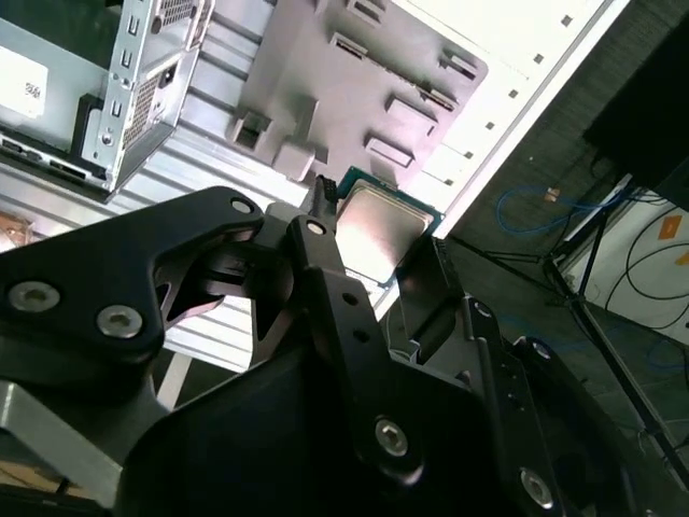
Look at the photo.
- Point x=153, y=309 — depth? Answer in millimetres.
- 69 mm.
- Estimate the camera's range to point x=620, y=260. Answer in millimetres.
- 1459 mm.
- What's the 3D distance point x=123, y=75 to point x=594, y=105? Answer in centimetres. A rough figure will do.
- 139 cm.
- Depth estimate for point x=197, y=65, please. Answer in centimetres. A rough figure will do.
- 44 cm.
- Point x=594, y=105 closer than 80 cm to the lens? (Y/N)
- N.
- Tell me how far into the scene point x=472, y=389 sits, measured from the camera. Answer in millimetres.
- 91 mm.
